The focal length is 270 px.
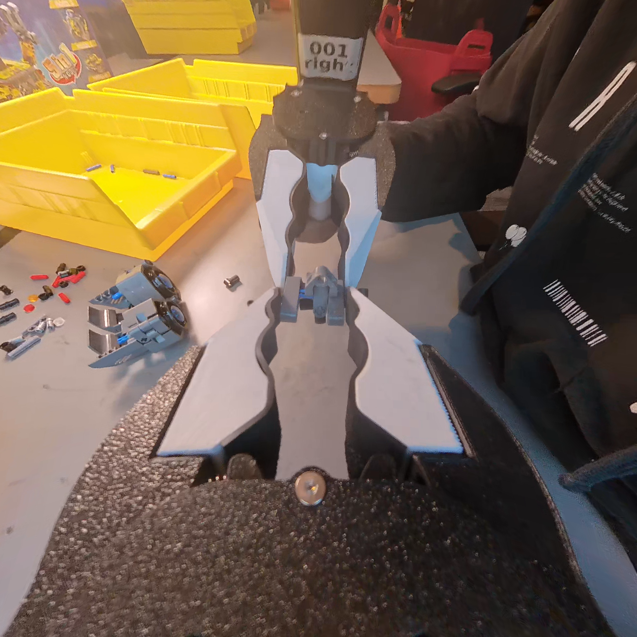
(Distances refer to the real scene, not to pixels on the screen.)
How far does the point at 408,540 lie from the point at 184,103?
487 millimetres

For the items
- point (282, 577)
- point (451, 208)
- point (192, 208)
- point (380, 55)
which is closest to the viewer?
point (282, 577)

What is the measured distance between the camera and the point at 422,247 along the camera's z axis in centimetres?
32.4

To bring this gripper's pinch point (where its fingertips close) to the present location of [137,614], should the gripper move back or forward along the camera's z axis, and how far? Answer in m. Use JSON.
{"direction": "back", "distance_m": 0.115}

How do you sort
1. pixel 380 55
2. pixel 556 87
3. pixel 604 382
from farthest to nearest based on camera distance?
pixel 380 55 → pixel 556 87 → pixel 604 382

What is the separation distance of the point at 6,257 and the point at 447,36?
4.605ft

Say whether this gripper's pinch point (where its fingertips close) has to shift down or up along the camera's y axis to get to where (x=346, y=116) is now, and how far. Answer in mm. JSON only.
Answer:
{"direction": "up", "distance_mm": 124}

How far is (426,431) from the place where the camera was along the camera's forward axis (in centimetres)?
6.7

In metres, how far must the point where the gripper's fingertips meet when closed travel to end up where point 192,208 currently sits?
0.256

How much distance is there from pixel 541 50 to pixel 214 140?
0.370 meters

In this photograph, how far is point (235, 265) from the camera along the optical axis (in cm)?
30.9

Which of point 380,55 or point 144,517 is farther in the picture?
point 380,55

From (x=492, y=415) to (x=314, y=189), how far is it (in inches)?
7.44

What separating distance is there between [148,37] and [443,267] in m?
1.025

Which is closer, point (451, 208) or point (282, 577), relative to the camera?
point (282, 577)

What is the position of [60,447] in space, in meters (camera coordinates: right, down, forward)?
(-0.185, 0.093, 0.191)

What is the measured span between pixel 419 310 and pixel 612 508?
0.174 meters

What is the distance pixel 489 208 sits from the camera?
377 millimetres

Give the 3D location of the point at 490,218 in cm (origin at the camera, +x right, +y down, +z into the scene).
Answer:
(22.8, -13.3, 35.4)

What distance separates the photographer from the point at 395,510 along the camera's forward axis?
0.160ft

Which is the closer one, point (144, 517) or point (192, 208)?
point (144, 517)

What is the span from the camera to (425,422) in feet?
0.226

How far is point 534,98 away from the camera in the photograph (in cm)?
22.9

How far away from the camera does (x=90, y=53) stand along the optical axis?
477 mm

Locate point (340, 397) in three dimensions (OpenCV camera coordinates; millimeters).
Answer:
(18, 62, 212)

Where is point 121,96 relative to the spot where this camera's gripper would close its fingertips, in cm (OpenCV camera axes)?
(-27.5, -29.6, 22.1)

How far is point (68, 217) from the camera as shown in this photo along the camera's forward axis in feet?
0.941
